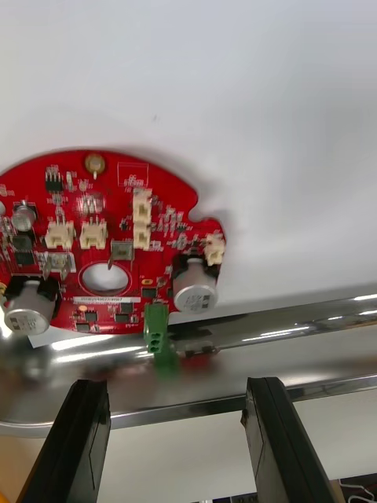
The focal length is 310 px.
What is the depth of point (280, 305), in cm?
14.8
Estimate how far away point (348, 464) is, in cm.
23.3
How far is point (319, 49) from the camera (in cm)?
9.7
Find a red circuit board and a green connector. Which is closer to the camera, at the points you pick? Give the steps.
Red circuit board: at (111, 196), depth ≈ 10.0 cm
Green connector: at (155, 318), depth ≈ 13.1 cm
Depths: 10.0 < 13.1
Answer: red circuit board
